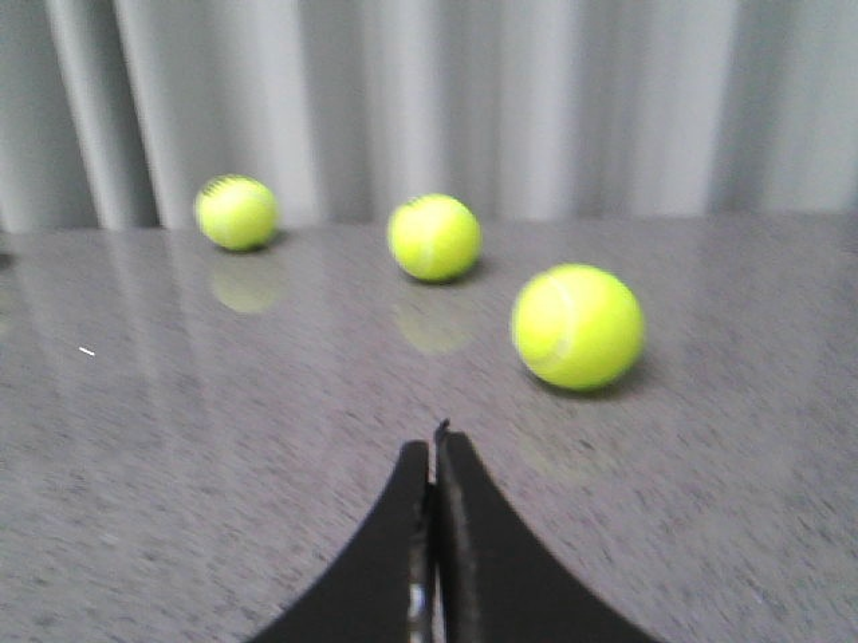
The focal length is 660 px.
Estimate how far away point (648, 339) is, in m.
0.409
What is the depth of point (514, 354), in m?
0.399
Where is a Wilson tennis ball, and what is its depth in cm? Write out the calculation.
Pixel: (236, 208)
Endpoints: (196, 212), (276, 212)
Apparent span = 276 − 196 = 80 px
Actual span ≈ 6.8 cm
Distance from the camera = focal length × actual span ÷ apparent span = 660 × 6.8 ÷ 80 = 56.1 cm
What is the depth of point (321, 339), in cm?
43.1
